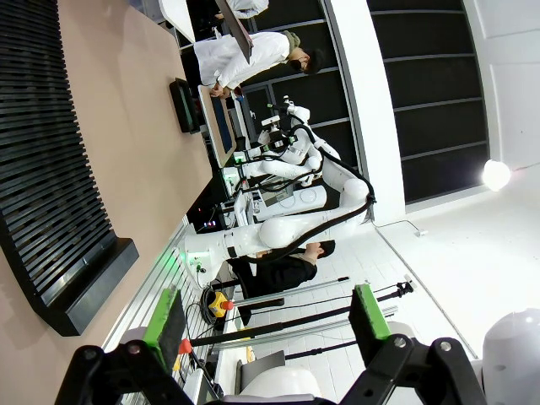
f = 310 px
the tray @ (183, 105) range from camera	88.4 centimetres.
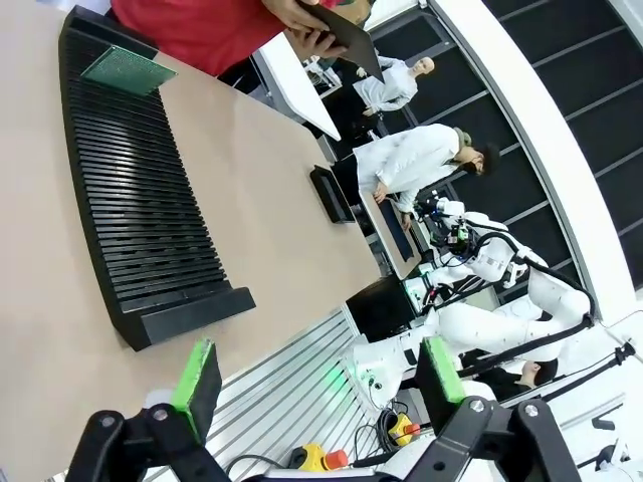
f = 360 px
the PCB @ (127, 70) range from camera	39.3 centimetres.
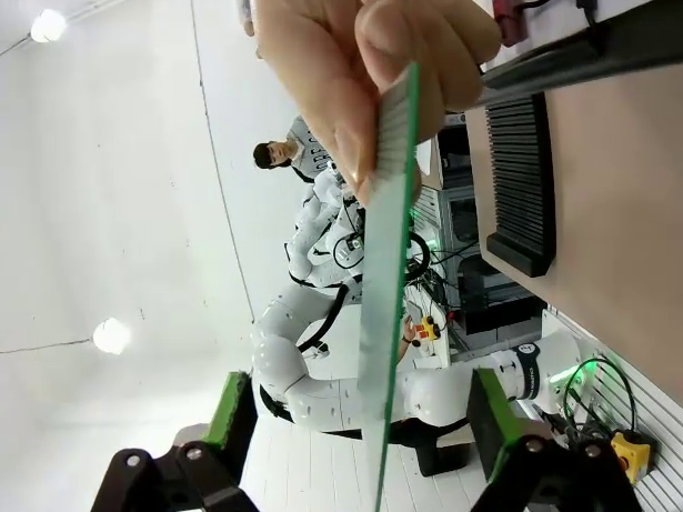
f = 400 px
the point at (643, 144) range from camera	33.5 centimetres.
